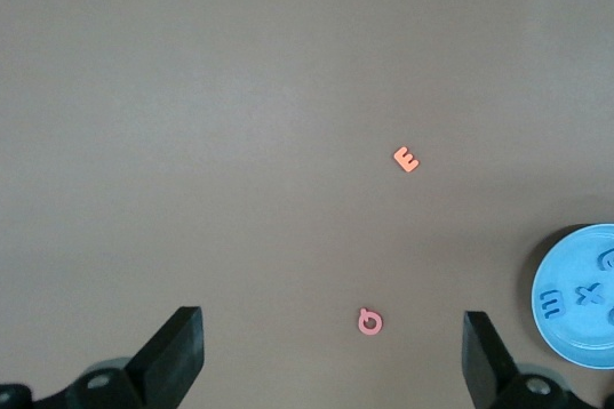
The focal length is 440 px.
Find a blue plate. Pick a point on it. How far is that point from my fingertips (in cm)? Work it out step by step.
Where the fingertips would meet: at (333, 332), depth: about 16.4 cm
Blue plate: at (605, 297), depth: about 60.4 cm
Ahead = object depth - fingertip depth = 60.4 - 16.4 = 44.0 cm
Right of the fingertips: about 34.6 cm
Down from the fingertips: about 12.0 cm
Distance = sqrt(ahead^2 + right^2 + down^2) = sqrt(44.0^2 + 34.6^2 + 12.0^2) = 57.2 cm
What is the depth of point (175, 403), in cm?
13.0
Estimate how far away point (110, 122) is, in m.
0.612
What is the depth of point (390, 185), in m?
0.609
